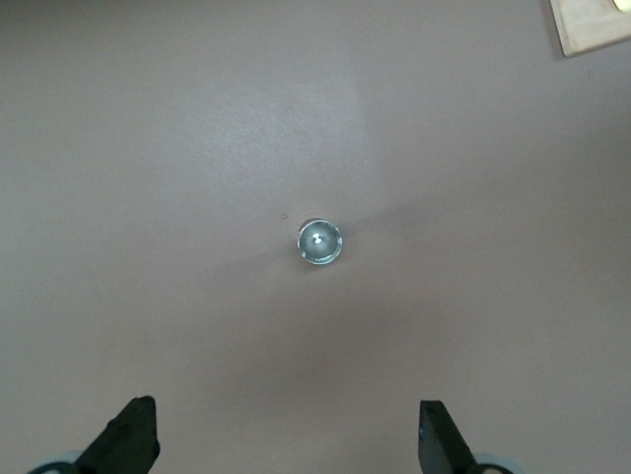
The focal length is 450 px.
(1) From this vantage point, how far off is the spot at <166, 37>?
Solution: 55.6 centimeters
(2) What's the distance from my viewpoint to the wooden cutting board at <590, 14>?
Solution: 56.3 centimeters
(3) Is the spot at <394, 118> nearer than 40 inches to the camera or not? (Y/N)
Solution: Y
